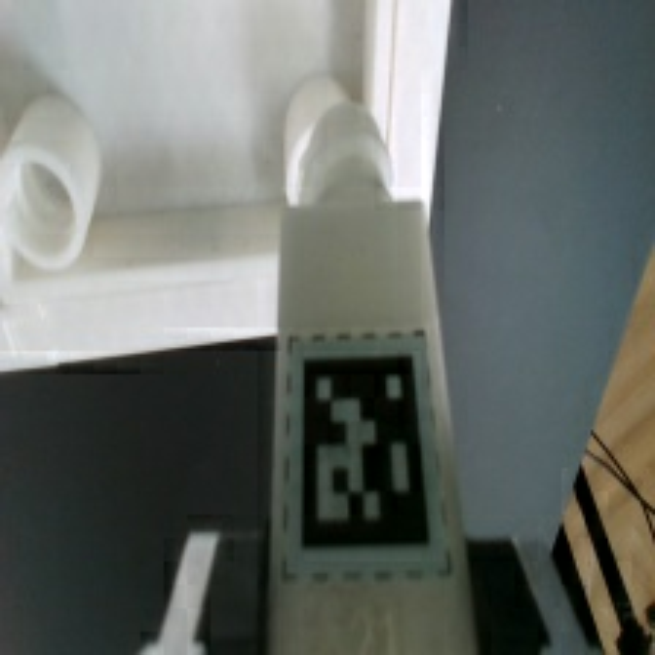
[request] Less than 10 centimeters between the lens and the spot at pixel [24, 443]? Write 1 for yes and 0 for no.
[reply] 0
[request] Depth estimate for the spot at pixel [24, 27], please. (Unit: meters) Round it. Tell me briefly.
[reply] The spot at pixel [24, 27] sits 0.18 meters from the camera.
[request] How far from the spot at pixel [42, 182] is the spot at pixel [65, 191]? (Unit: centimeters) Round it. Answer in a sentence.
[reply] The segment joining the spot at pixel [65, 191] and the spot at pixel [42, 182] has a length of 1 centimeter.
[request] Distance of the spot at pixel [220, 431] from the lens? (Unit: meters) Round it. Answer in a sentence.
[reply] In this image, the depth of the spot at pixel [220, 431] is roughly 0.28 meters.
